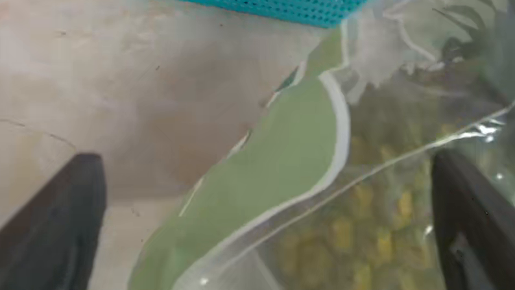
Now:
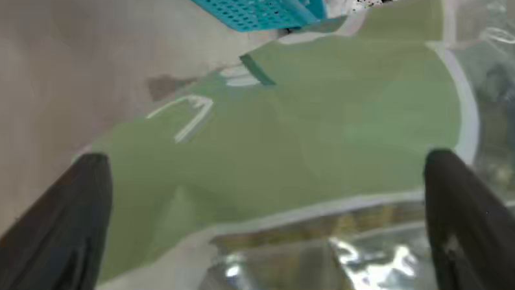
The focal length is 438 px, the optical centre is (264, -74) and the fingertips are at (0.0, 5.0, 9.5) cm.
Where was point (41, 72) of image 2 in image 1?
[162, 129]
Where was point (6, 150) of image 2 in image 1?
[154, 199]
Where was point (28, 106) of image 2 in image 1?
[160, 159]
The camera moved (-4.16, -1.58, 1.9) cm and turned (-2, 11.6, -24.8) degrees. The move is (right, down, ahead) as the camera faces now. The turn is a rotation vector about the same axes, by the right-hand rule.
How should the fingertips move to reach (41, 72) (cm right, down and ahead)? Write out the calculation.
Match in image 1: (162, 129)
Lens distortion: small, but non-square pixels can throw off triangulation
Estimated depth: about 27.6 cm
Right of the camera: about -14.1 cm
Down from the camera: about 8.6 cm
Offset = (right, down, depth) - fingertips = (-14.1, 8.6, 27.6) - (0.0, 5.0, 9.5) = (-14.1, 3.6, 18.1) cm
Between the fingers? no
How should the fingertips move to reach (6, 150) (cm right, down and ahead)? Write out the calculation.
Match in image 1: (154, 199)
Lens distortion: small, but non-square pixels can throw off triangulation
Estimated depth: about 23.8 cm
Right of the camera: about -14.1 cm
Down from the camera: about 11.4 cm
Offset = (right, down, depth) - fingertips = (-14.1, 11.4, 23.8) - (0.0, 5.0, 9.5) = (-14.1, 6.4, 14.3) cm
Between the fingers? no
